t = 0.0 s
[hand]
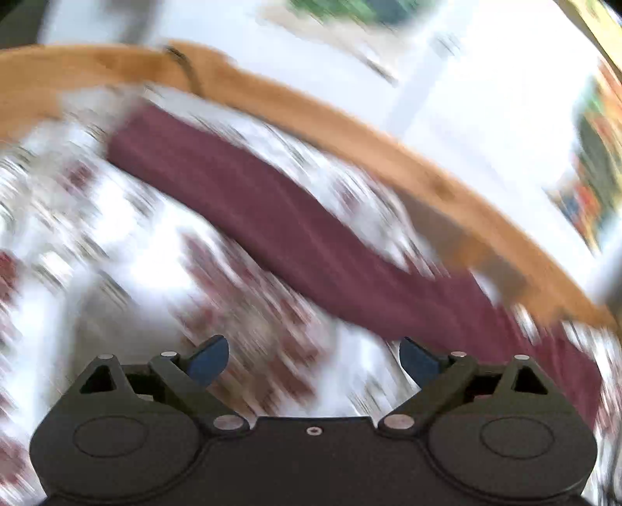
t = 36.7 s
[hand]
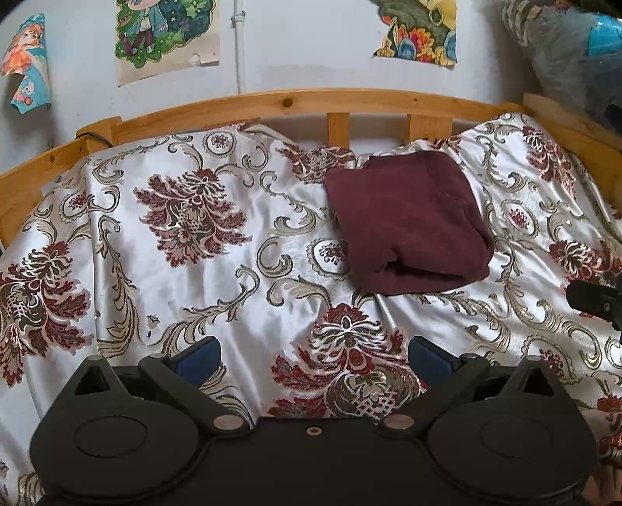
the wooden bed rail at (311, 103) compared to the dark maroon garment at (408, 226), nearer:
The dark maroon garment
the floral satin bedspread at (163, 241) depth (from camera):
31.0 cm
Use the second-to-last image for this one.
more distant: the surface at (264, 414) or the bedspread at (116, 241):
The surface at (264, 414)
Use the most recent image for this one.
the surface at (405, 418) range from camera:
6.1 cm
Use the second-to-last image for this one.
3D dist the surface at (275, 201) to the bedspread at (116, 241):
14.4 cm
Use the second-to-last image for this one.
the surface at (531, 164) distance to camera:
39.1 cm
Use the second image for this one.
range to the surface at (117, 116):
47.6 cm
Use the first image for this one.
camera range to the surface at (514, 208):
43.5 cm
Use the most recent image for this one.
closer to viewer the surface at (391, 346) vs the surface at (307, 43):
The surface at (391, 346)
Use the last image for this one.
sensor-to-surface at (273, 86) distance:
54.9 cm
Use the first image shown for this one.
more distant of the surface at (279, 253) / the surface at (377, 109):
The surface at (377, 109)
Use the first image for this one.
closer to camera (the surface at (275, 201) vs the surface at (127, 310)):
The surface at (127, 310)
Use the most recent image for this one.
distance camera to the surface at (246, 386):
21.8 cm
